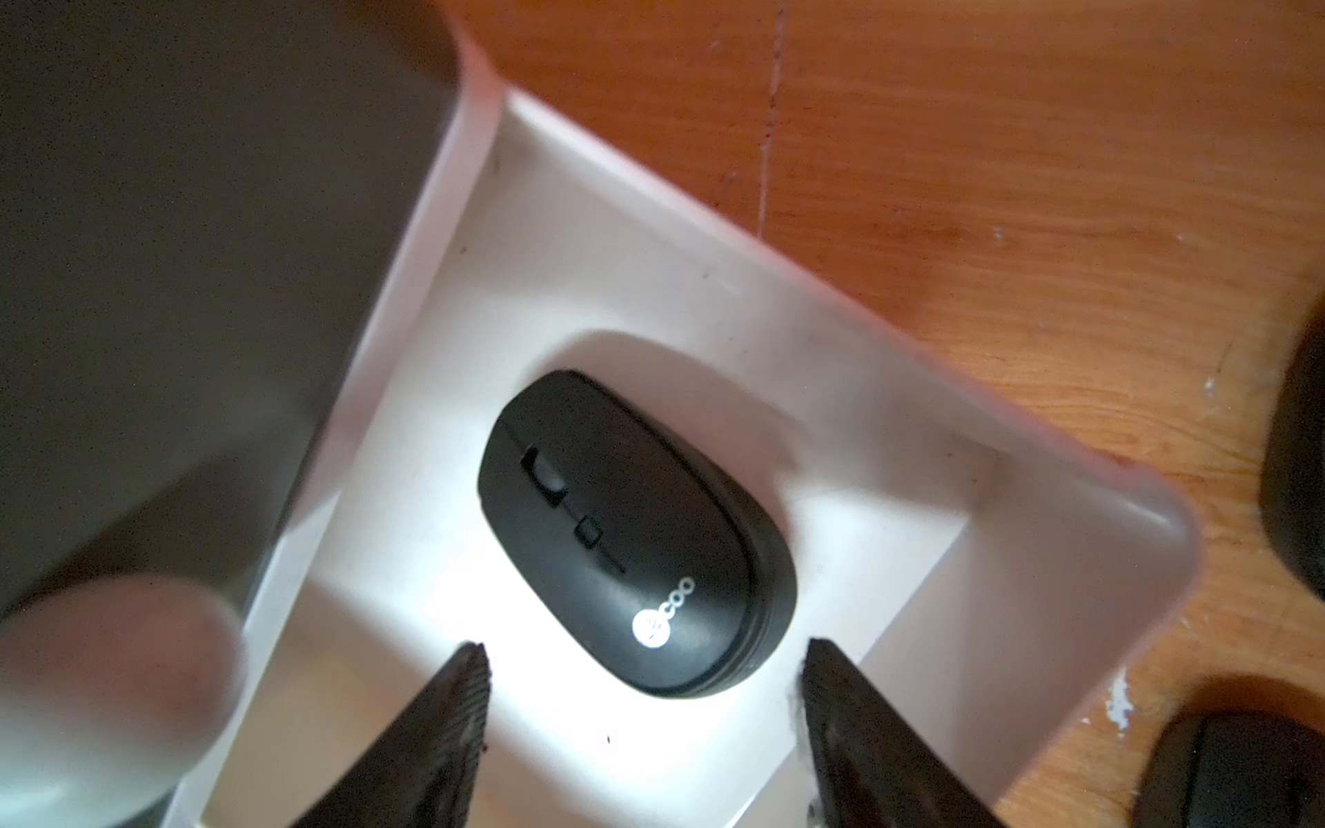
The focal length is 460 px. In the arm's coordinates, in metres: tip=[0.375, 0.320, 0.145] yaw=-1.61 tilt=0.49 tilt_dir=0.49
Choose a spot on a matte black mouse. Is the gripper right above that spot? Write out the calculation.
Matte black mouse: at (651, 553)
Where the gripper would land: (674, 626)
Error right in the picture ≈ -0.006 m
Error up in the picture ≈ 0.016 m
Picture right, in the arm's axes = (cos(yaw), sin(yaw)) = (cos(-1.61), sin(-1.61)) = (-0.039, -0.999)
Picture up, in the arm's axes = (-sin(yaw), cos(yaw)) = (0.999, -0.039)
Move = error right × picture right + error up × picture up = -0.006 × (-0.039, -0.999) + 0.016 × (0.999, -0.039) = (0.016, 0.005) m
Goal = tip + move = (0.375, 0.320) + (0.016, 0.005) = (0.391, 0.325) m
Length of the move = √(0.016² + 0.005²) = 0.017 m
Lined up (within 0.02 m)? 0.017 < 0.02, so yes
